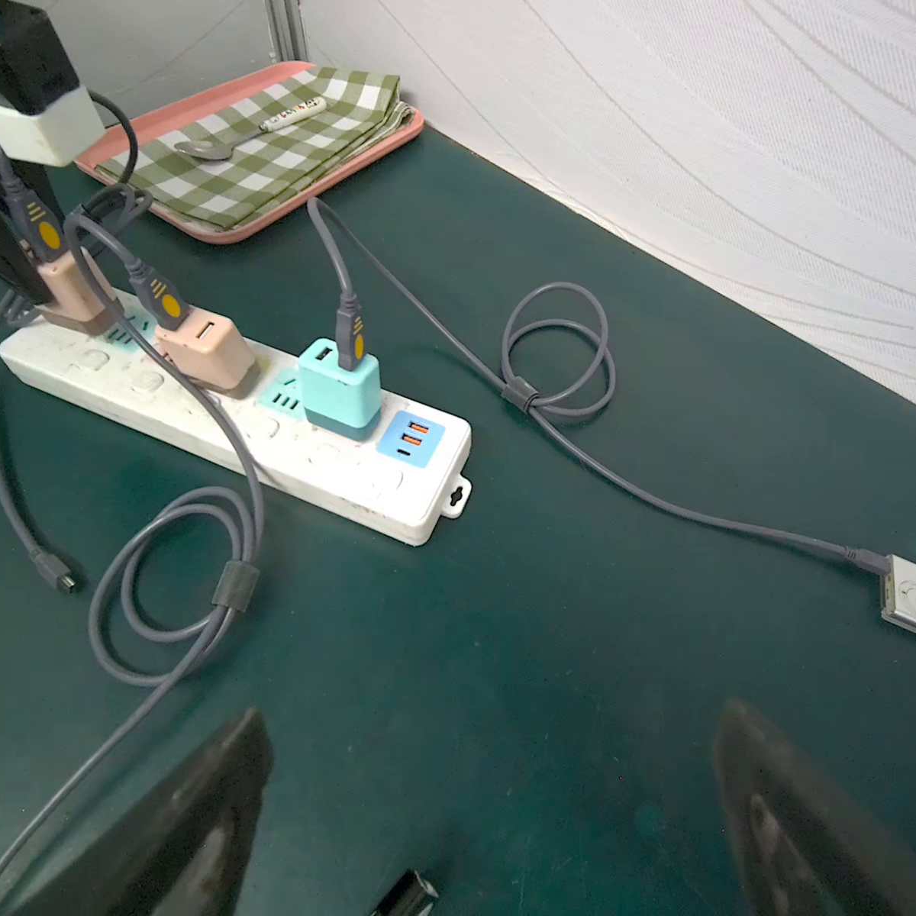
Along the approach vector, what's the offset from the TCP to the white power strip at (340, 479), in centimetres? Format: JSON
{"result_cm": 20.4}

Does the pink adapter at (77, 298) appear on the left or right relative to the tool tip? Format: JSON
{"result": "left"}

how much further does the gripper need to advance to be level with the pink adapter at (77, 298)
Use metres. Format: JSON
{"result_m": 0.244}

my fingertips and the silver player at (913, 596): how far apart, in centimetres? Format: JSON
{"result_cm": 34.6}

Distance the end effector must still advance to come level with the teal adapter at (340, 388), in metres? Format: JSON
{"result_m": 0.214}

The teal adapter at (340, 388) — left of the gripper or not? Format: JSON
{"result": true}

